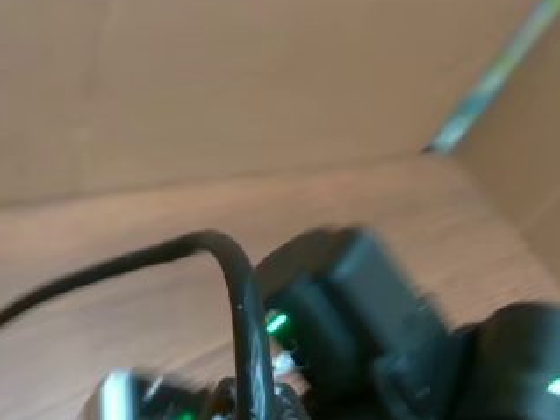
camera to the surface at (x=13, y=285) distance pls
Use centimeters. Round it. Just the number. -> 64
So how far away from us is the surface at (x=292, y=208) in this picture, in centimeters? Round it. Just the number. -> 90
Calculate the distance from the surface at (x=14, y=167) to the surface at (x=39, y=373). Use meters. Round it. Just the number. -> 0.25
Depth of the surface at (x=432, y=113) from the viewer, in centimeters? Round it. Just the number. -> 104
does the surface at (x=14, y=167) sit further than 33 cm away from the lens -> Yep.
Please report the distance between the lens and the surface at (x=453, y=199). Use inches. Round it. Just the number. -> 42
